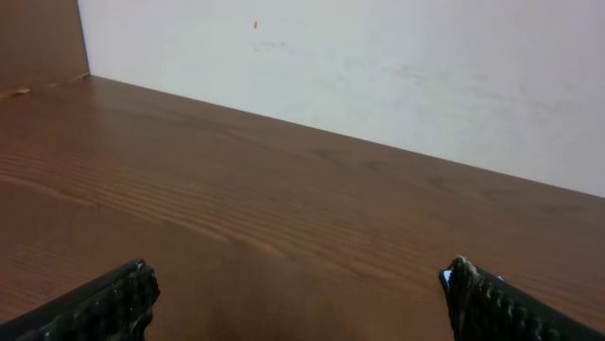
(1) How far does the camera sit from the white wall at (379, 65)? Use millimetres.
Solution: 550 mm
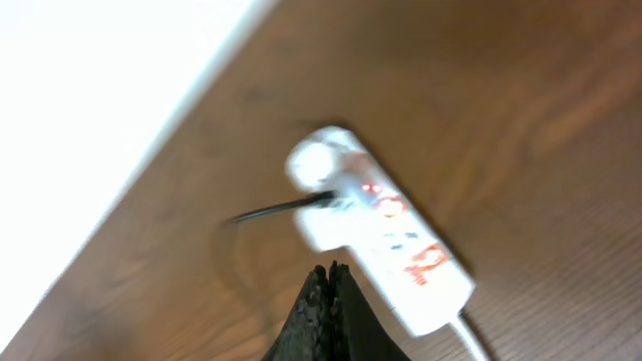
(2) How far does the camera sit from the small red lamp at (367, 188)? Use millimetres.
Solution: 304 mm
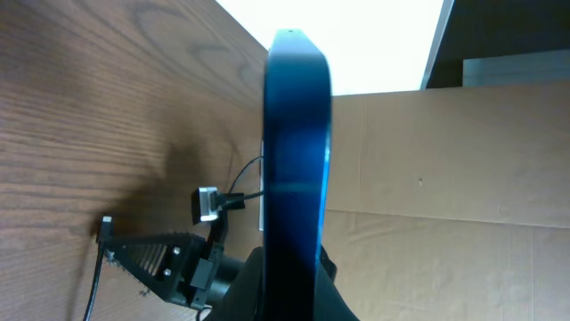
(3) How far does the camera sit from the brown cardboard wall at (445, 160)? Use millimetres.
Solution: 884 mm
